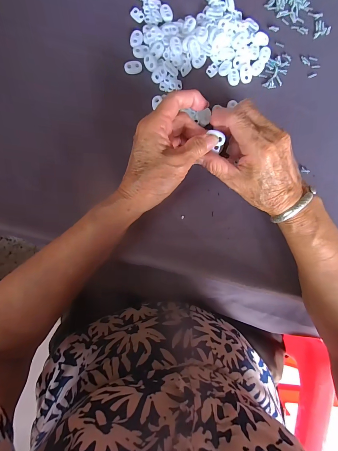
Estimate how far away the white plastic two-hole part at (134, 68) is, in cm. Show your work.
Edges: (123, 67), (142, 67)
Physical span ≈ 2.4 cm
Apparent span = 142 - 123 = 19 px
Focal length ≈ 240 px
Depth = focal length · physical span / apparent span = 240 · 2.4 / 19 = 30.3 cm
